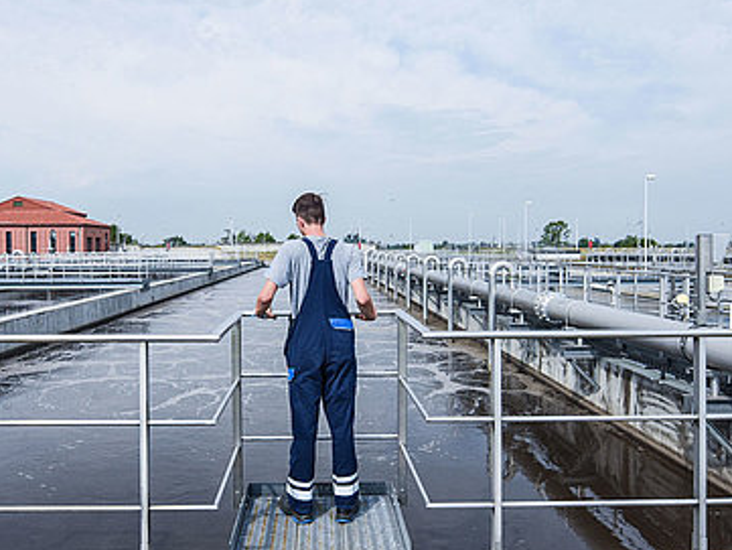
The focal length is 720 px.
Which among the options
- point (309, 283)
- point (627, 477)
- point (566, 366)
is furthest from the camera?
point (566, 366)

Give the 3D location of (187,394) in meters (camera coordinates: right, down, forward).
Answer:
(-2.93, 1.96, 11.57)

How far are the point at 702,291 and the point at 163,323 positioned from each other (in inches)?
585

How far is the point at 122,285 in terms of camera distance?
2538 cm

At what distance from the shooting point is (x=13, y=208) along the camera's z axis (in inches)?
2348

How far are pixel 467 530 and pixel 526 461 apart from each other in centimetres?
297

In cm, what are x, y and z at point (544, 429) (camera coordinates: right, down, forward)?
(274, 239, 1131)

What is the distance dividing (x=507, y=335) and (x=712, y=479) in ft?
21.9

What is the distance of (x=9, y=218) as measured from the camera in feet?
183

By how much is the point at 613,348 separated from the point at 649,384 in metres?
1.30

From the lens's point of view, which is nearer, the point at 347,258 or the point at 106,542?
the point at 347,258

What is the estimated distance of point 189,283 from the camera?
1383 inches

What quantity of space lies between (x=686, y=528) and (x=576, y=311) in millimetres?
5059

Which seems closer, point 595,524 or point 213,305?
point 595,524

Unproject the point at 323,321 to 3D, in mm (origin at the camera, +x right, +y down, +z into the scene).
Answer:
(-219, 235, 3569)

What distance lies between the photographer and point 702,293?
8706 mm

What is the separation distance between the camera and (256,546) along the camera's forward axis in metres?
3.54

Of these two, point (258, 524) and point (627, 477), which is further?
point (627, 477)

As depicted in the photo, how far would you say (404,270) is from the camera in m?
28.3

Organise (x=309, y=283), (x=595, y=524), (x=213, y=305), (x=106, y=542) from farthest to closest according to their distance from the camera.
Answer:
(x=213, y=305) > (x=595, y=524) > (x=106, y=542) > (x=309, y=283)

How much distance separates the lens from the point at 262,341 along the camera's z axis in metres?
17.0

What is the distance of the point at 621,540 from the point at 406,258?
2161cm

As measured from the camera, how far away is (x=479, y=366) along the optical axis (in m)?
15.8
